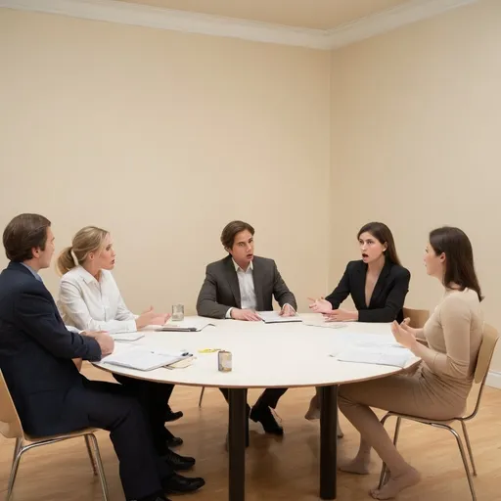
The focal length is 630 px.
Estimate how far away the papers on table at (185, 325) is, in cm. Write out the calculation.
Opposite edges: (158, 326), (214, 325)
True span ≈ 33.2 cm
Span in pixels = √((214 − 158)² + (326 − 325)²) = 56 px
Depth = focal length × true span / span in pixels = 630 × 33.2 / 56 = 373.5 cm
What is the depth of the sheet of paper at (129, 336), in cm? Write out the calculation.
Opposite edges: (112, 337), (144, 335)
True span ≈ 16.9 cm
Span in pixels = √((144 − 112)² + (337 − 335)²) = 32 px
Depth = focal length × true span / span in pixels = 630 × 16.9 / 32 = 332.7 cm
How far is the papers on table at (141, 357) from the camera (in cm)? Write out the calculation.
Opposite edges: (102, 361), (191, 355)
True span ≈ 40.0 cm
Span in pixels = √((191 − 102)² + (361 − 355)²) = 89 px
Depth = focal length × true span / span in pixels = 630 × 40.0 / 89 = 283.1 cm
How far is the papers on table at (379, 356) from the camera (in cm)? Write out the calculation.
Opposite edges: (342, 350), (414, 357)
True span ≈ 32.9 cm
Span in pixels = √((414 − 342)² + (357 − 350)²) = 72 px
Depth = focal length × true span / span in pixels = 630 × 32.9 / 72 = 287.9 cm
